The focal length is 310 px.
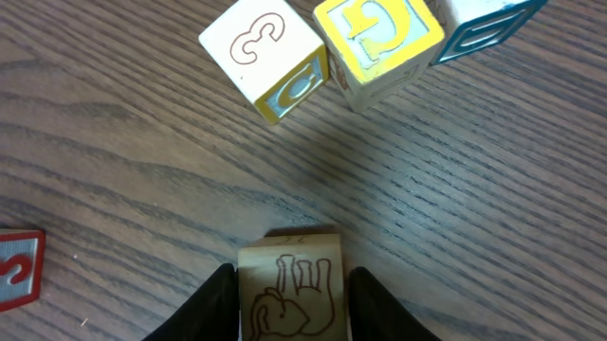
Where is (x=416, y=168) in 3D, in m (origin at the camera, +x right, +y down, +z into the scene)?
(0.043, 0.000, 0.115)

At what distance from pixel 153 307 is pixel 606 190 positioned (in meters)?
0.173

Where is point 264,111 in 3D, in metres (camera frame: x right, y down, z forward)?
(-0.012, -0.020, 0.105)

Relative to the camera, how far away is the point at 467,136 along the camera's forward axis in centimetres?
11.4

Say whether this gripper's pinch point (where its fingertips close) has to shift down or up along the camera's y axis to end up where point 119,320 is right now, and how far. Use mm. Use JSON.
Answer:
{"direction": "down", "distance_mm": 26}

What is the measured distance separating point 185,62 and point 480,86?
119mm

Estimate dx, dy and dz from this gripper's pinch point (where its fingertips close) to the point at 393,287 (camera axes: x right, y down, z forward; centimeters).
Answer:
(3.4, 0.8, 1.7)

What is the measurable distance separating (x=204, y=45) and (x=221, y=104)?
3.1 centimetres

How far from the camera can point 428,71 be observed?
0.388 ft

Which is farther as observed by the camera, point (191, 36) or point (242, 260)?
point (191, 36)

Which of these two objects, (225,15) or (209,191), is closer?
(225,15)

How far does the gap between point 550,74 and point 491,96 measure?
22mm

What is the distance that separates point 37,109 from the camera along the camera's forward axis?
138mm

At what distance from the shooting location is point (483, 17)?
0.088 meters

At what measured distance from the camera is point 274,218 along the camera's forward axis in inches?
4.71

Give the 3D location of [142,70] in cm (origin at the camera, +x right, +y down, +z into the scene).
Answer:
(-6.9, -4.3, 13.3)

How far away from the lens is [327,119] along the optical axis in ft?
0.397

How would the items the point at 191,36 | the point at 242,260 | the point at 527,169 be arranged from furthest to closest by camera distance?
the point at 191,36 > the point at 527,169 > the point at 242,260

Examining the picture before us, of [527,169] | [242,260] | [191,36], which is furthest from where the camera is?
[191,36]

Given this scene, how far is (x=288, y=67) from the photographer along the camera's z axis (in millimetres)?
93

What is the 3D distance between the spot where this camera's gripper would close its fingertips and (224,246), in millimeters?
40

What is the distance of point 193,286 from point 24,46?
0.447 ft

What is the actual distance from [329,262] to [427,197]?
0.051m

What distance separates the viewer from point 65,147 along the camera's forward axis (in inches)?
5.27

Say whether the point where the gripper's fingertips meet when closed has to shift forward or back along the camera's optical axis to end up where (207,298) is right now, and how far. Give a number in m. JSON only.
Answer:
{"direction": "back", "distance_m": 0.024}

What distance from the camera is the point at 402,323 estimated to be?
61 millimetres

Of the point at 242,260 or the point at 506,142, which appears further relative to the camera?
the point at 506,142
